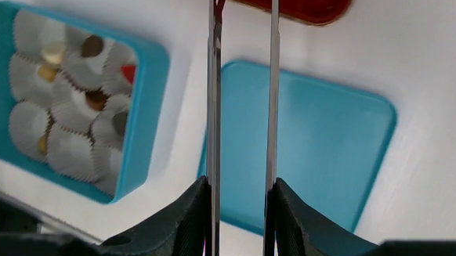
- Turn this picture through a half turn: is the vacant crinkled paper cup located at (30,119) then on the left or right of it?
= right
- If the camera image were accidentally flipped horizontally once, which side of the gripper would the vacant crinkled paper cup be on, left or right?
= right
